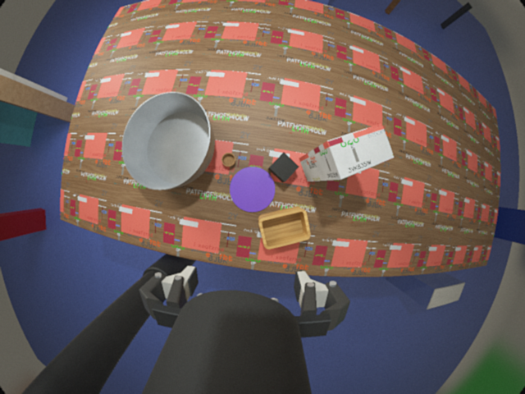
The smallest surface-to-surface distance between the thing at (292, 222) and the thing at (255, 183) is 1.0 centimetres.
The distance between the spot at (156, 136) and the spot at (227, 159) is 19.2 centimetres.
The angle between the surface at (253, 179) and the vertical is 90°.
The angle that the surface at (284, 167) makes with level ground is 0°.
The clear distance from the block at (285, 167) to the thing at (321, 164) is 1.6 centimetres.
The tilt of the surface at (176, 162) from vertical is 90°.
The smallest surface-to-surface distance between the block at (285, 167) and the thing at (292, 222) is 6.0 centimetres.
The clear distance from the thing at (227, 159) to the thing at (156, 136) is 2.0 centimetres.
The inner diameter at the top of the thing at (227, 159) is 2.6 centimetres.
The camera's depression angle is 86°.
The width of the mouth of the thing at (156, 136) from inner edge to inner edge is 19.4 centimetres.
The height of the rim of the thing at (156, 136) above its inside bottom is 9.2 centimetres.
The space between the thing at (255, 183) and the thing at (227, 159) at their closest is 1.9 centimetres.
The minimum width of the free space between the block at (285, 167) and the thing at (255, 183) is 0.7 centimetres.
